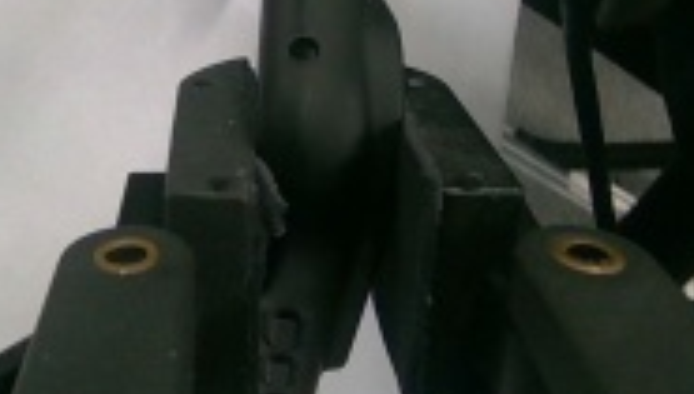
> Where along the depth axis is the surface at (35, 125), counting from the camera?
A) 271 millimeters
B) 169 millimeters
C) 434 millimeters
A)
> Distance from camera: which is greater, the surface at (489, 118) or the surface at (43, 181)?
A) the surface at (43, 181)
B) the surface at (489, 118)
B)
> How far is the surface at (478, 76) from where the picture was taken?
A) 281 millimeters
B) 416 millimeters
B)
